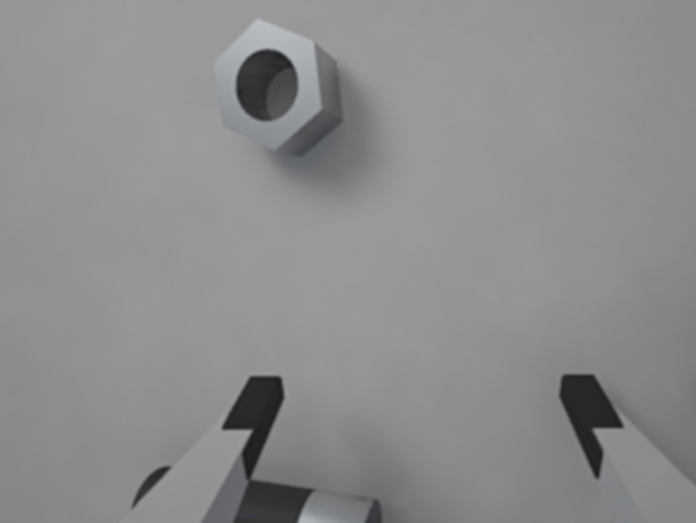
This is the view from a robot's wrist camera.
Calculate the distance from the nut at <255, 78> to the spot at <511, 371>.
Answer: 96 millimeters
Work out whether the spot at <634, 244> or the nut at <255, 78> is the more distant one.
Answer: the nut at <255, 78>
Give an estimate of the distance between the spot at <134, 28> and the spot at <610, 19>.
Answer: 124 millimeters
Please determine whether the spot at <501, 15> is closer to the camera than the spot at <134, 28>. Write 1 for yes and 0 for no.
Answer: 1
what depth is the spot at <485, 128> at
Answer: 108 millimeters
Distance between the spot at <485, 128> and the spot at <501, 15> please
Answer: 25 millimeters
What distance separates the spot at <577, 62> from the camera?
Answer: 99 millimeters
